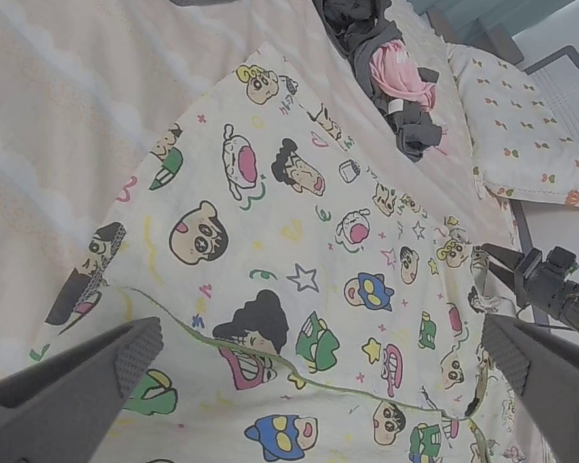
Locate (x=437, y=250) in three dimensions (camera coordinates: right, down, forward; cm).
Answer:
(20.5, 3.2, 45.4)

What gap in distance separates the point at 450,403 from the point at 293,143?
338 millimetres

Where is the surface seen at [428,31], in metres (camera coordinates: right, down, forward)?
(0.486, -0.685, 0.981)

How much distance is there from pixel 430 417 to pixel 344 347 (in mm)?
151

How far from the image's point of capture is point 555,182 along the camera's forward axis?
28.15 inches

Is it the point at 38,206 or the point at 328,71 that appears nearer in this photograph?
the point at 38,206

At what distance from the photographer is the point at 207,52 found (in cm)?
27.1

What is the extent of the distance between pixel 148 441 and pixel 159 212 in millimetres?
131

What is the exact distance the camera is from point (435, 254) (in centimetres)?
44.5

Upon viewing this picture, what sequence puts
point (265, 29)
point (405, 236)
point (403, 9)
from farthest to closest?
point (403, 9), point (405, 236), point (265, 29)

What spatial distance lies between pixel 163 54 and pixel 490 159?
76.5 centimetres

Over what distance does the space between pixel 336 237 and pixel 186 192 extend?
14.8 centimetres

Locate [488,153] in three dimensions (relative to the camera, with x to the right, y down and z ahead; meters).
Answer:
(0.487, -0.175, 0.731)

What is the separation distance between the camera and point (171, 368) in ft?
0.608

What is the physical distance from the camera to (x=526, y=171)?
717 mm

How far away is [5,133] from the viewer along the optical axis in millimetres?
157

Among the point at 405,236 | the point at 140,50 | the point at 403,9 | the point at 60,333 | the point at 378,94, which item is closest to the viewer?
the point at 60,333

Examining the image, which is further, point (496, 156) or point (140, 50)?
point (496, 156)

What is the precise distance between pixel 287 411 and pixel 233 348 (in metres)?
0.060

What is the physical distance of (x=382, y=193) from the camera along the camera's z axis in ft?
1.280

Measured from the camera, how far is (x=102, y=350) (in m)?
0.080

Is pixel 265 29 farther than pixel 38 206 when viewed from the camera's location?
Yes

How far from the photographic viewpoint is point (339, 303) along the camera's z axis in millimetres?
293
